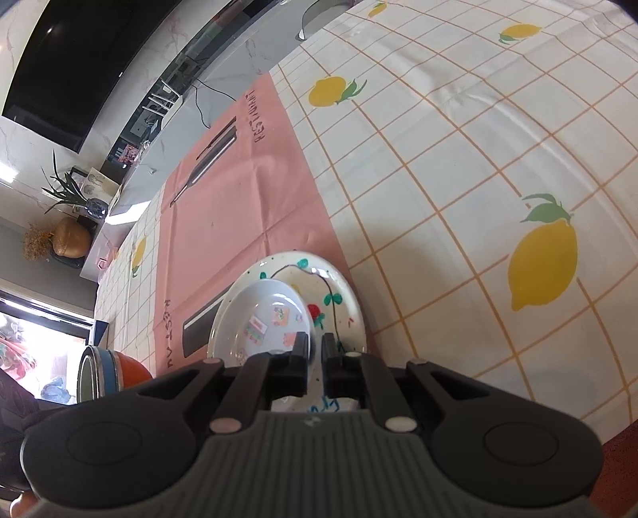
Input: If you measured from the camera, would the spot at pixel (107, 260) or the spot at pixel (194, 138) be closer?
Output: The spot at pixel (194, 138)
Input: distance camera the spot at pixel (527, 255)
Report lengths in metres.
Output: 0.128 meters
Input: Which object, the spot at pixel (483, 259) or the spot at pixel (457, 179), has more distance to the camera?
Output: The spot at pixel (457, 179)
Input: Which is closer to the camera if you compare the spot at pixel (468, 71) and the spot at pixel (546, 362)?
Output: The spot at pixel (546, 362)
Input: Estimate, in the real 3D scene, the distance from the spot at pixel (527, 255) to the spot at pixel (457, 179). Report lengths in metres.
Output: 0.066 meters
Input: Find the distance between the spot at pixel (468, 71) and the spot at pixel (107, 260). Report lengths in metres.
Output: 2.120 meters
